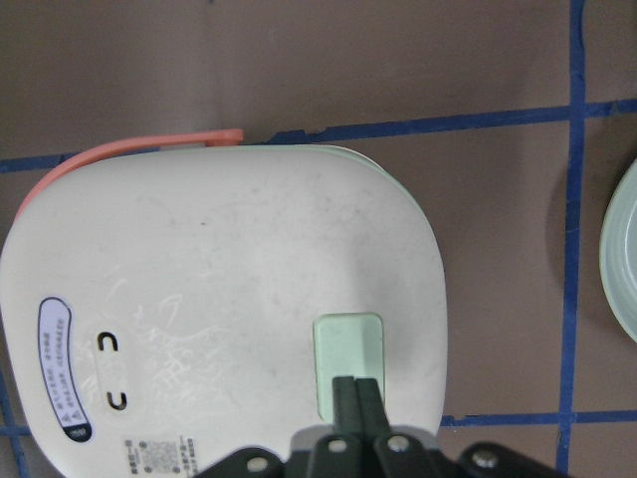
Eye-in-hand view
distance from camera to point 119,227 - 0.168 m
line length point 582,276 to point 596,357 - 0.068 m
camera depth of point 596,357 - 0.355 m
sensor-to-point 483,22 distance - 0.309 m
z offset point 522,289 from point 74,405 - 0.163 m
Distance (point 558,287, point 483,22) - 0.198 m
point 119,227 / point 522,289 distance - 0.290 m
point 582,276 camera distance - 0.341 m
